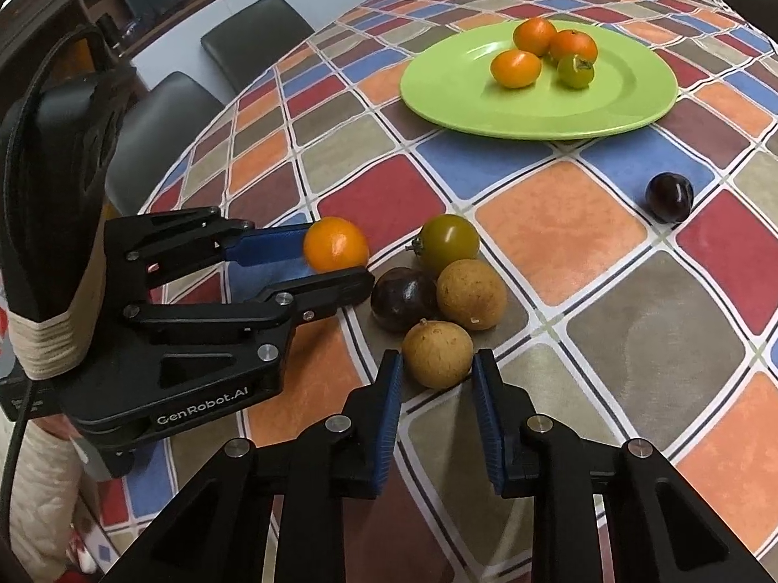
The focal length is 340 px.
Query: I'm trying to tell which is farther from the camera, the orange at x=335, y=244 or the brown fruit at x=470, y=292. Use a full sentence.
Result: Out of the orange at x=335, y=244 and the brown fruit at x=470, y=292, the one further from the camera is the orange.
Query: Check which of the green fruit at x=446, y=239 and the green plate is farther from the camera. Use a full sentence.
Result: Checking the green fruit at x=446, y=239 against the green plate, the farther from the camera turns out to be the green plate.
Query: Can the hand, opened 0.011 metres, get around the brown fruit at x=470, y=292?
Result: No.
